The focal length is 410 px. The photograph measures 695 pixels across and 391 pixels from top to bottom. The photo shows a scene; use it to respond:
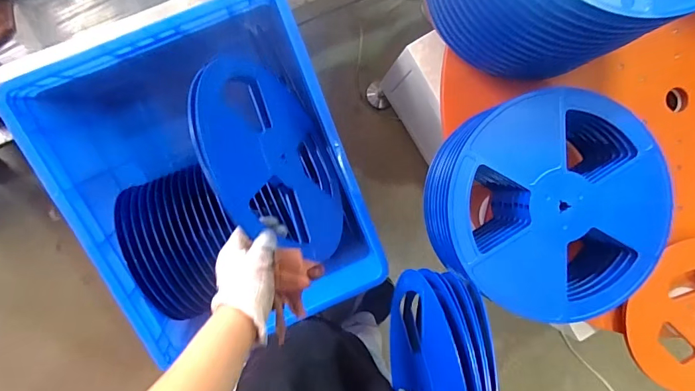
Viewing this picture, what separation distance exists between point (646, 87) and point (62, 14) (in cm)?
105.2

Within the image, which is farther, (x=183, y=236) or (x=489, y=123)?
(x=183, y=236)

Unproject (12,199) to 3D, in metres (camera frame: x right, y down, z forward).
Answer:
(-0.918, 0.010, 1.122)

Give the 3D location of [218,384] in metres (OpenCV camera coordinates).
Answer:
(-0.119, 0.175, 0.379)

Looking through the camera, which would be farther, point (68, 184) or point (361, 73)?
point (361, 73)

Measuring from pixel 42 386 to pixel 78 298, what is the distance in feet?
1.00

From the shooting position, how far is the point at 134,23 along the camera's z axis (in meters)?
0.74

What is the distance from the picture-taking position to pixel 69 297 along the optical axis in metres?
1.17

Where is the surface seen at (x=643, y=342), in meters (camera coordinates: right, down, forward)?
(0.508, 0.252, 0.702)

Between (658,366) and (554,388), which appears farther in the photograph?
(554,388)

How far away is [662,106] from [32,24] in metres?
1.13

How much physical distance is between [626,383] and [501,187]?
1070 mm

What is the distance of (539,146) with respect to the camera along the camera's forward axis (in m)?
0.57

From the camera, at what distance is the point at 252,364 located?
67.1cm

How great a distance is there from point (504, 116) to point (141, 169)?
2.828ft

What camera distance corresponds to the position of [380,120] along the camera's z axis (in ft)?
3.91

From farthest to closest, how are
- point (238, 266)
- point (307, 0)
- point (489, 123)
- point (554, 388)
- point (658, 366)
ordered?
1. point (554, 388)
2. point (307, 0)
3. point (658, 366)
4. point (489, 123)
5. point (238, 266)

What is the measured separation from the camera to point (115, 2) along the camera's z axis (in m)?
0.72

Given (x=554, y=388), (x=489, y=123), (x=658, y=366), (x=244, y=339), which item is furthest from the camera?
(x=554, y=388)

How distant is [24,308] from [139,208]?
0.65 metres

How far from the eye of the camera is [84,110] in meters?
0.85

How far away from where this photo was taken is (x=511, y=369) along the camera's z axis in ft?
4.21

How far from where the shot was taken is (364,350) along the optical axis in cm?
81.8
